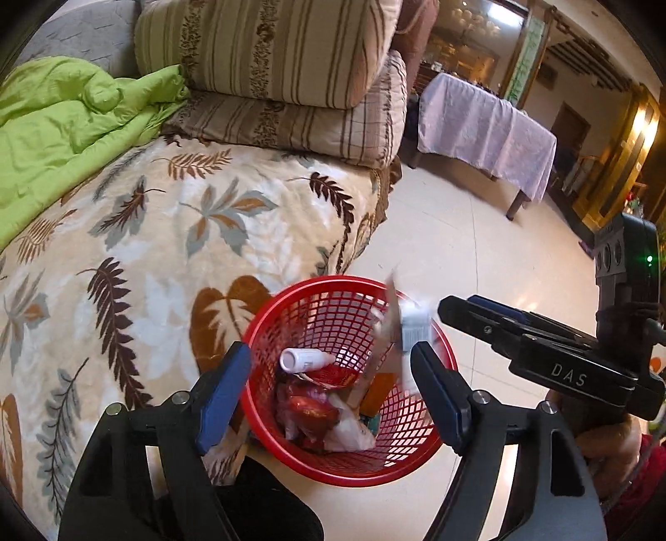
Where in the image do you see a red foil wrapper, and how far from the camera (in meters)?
(310, 409), 0.254 meters

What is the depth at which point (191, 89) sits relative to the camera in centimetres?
49.1

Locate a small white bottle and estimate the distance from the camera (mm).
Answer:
(301, 358), 292 mm

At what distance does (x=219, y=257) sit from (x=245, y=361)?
20.1 centimetres

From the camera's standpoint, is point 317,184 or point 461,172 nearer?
point 317,184

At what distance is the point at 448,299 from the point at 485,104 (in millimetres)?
1735

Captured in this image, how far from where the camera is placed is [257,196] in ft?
1.19

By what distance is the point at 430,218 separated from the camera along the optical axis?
4.102 feet

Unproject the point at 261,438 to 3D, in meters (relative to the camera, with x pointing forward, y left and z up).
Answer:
(0.157, 0.052, -0.119)

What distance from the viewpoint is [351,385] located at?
281 millimetres

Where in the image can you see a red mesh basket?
[266,333]

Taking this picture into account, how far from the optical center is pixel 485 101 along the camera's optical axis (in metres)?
1.12

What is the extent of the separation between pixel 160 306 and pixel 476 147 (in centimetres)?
187.1

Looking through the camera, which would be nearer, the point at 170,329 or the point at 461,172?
the point at 170,329

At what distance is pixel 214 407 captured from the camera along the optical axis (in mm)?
72

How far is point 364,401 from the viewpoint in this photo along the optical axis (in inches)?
10.91

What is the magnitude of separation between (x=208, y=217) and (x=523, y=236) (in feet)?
6.22

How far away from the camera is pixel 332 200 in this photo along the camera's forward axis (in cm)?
40.1

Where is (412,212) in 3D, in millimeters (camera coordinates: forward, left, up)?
(1249, -415, 335)

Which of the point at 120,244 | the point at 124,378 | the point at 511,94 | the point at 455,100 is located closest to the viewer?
the point at 124,378
